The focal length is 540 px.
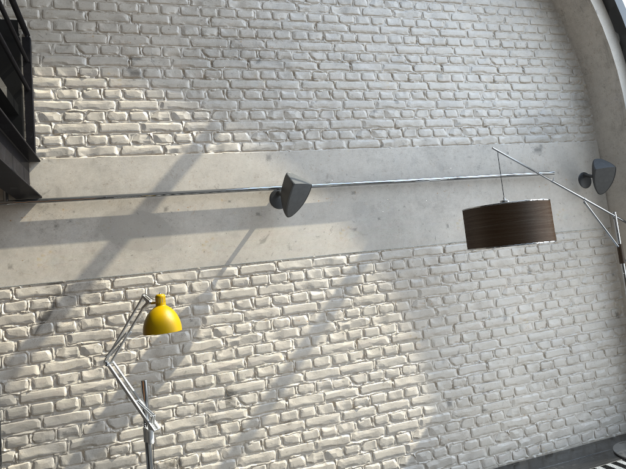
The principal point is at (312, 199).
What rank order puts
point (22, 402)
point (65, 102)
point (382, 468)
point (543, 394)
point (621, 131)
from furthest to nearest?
point (621, 131)
point (543, 394)
point (382, 468)
point (65, 102)
point (22, 402)

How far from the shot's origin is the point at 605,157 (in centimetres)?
481

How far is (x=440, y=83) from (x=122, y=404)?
3.32m

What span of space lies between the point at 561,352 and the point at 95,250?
12.1 feet

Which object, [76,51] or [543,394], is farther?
[543,394]

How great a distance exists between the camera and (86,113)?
11.6 feet

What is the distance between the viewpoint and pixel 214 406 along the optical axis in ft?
11.6

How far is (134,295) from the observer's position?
3465 millimetres

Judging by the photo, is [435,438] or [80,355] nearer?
[80,355]

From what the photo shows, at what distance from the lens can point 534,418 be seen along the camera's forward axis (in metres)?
4.27

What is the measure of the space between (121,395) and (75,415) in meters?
0.28

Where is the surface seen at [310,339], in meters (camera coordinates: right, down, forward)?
(-0.02, 0.98, 3.80)

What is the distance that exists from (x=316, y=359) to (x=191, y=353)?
871 millimetres

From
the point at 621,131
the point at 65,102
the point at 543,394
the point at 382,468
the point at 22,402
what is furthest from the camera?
the point at 621,131

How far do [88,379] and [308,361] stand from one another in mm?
1418

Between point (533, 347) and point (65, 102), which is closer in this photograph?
point (65, 102)

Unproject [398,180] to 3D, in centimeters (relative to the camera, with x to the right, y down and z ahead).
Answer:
(66, -14, 413)

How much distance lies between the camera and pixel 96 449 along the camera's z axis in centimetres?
328

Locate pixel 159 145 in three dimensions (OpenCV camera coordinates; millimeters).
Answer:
(-1033, -367, 3651)

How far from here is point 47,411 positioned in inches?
127

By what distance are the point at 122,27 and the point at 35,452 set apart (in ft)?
8.94

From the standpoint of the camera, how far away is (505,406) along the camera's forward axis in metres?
4.20

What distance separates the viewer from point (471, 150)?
444 cm
